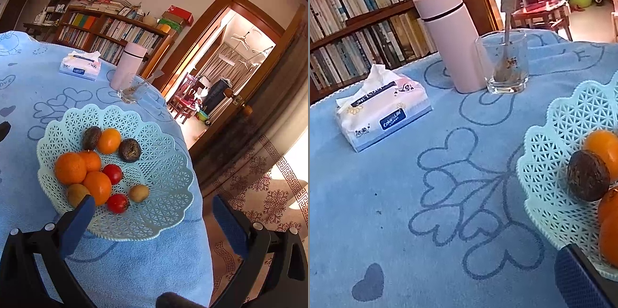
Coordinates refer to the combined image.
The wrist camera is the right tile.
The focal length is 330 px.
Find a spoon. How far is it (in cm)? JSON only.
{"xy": [502, 65], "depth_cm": 42.1}
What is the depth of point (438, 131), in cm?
40.8
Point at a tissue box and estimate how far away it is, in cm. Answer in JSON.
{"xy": [382, 116], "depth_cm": 44.3}
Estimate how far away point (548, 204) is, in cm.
22.2
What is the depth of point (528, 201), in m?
0.204
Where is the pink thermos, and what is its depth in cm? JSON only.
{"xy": [446, 43], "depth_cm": 44.3}
